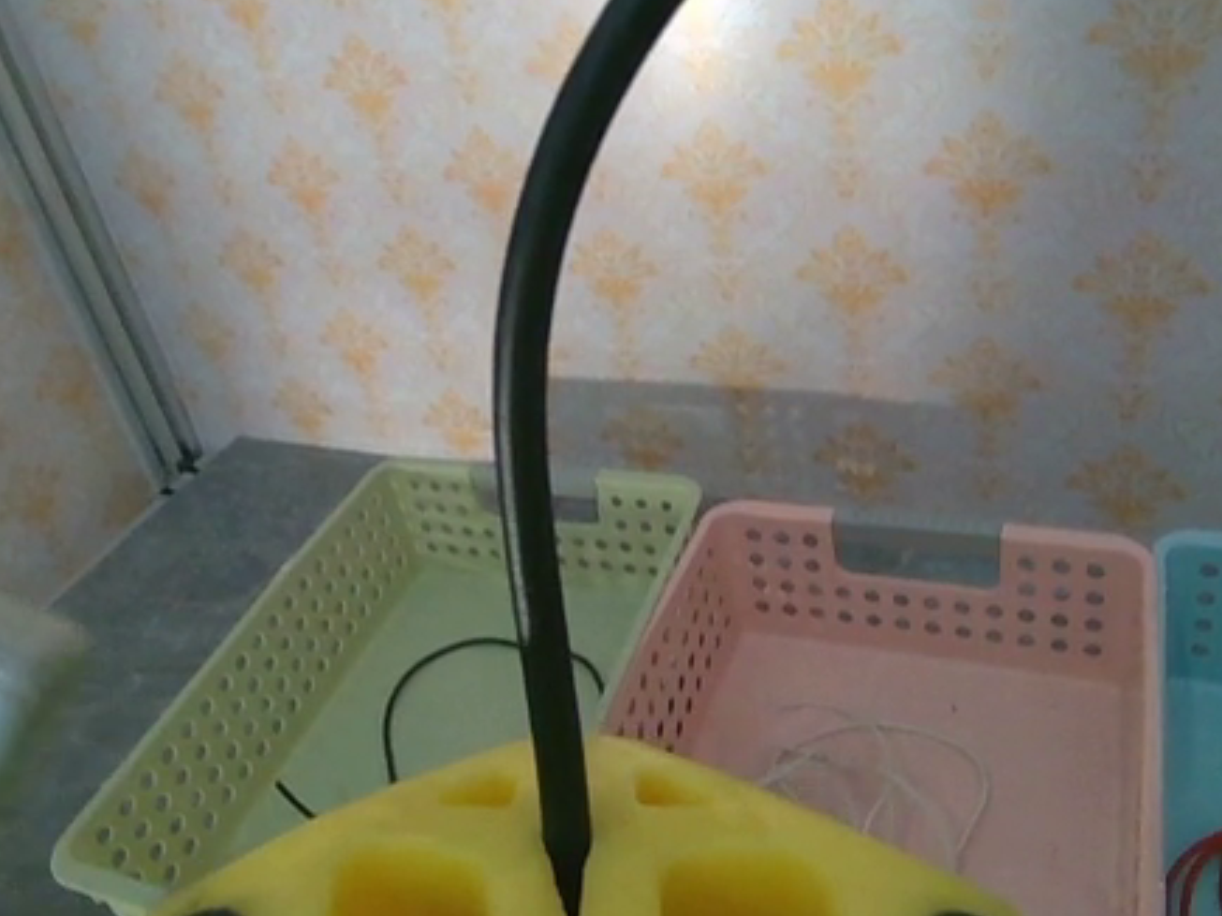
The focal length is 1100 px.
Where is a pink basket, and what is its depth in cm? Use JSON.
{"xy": [1032, 670], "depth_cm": 53.8}
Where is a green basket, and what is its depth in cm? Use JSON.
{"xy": [400, 577], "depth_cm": 67.3}
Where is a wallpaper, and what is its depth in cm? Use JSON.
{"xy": [1032, 189], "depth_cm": 53.2}
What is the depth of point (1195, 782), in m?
0.474
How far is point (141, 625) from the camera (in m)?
0.710
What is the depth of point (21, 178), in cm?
78.3
